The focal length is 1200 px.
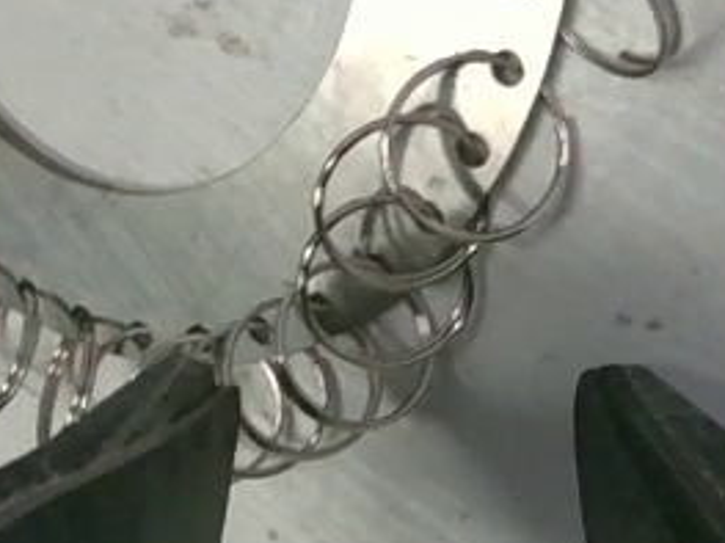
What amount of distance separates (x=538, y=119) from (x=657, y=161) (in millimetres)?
16

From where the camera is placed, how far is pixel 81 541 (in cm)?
8.9

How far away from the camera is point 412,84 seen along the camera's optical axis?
0.502 feet

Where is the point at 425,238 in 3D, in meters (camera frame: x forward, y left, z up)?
(0.159, -0.009, 0.005)

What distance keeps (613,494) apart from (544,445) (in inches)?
1.62

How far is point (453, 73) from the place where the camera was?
0.491ft

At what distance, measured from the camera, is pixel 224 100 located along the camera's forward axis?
0.169 meters

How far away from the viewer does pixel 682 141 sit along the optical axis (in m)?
0.137

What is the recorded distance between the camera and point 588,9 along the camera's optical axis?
0.138 meters

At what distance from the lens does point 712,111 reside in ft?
0.441

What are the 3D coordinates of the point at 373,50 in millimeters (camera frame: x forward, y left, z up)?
(154, -2, 29)

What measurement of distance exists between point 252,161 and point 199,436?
0.053 metres

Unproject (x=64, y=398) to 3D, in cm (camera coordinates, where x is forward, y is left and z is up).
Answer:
(20.4, 5.0, -2.1)

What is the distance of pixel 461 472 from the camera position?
0.168 m

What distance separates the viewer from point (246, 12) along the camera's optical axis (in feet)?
0.534

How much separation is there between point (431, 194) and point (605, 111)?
27 mm
